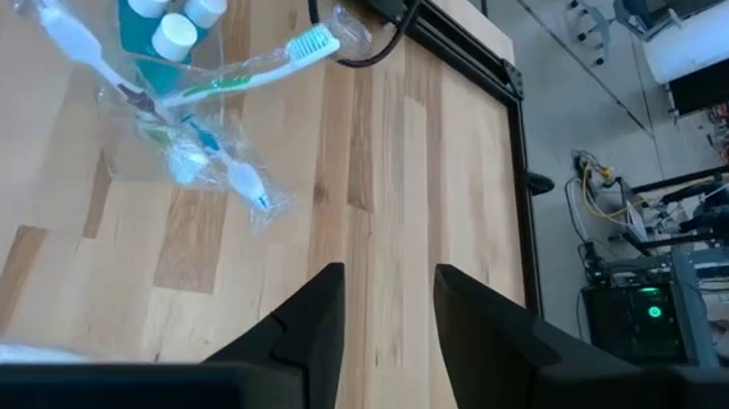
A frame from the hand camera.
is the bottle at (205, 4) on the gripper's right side No
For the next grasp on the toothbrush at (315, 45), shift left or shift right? Left
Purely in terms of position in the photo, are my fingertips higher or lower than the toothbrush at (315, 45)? Lower
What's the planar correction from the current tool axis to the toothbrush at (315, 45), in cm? Left: 3.0 cm and up: 6.0 cm
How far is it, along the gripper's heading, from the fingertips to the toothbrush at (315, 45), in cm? About 14.4 cm
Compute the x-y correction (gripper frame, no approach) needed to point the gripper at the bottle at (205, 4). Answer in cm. Left: 10.7 cm and up: 8.7 cm
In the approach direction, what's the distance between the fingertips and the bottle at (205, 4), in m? About 0.210 m
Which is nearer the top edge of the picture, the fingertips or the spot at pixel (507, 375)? The fingertips
